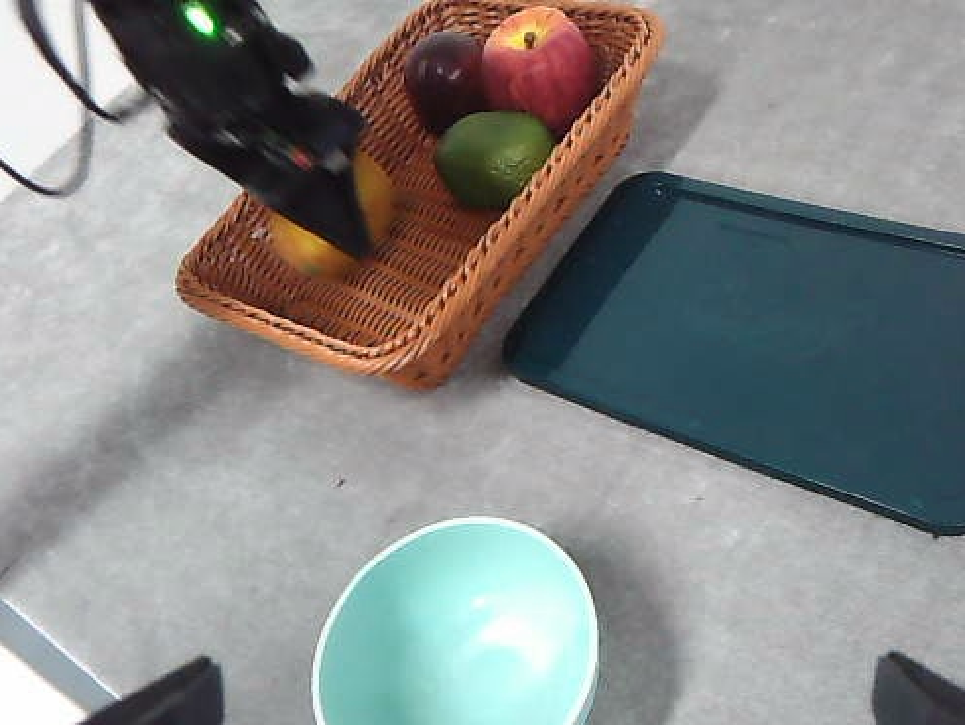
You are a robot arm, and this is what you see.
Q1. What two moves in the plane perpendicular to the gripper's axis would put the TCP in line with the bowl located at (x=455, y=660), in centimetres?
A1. 4.3 centimeters to the left / 15.9 centimeters down.

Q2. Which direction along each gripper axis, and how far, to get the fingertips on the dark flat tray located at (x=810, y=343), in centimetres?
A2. 13.2 centimeters to the right / 3.0 centimeters down / 33.6 centimeters forward.

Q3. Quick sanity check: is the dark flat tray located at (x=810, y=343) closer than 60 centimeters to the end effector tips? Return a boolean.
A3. True

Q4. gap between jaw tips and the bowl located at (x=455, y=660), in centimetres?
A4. 29.7 centimeters.

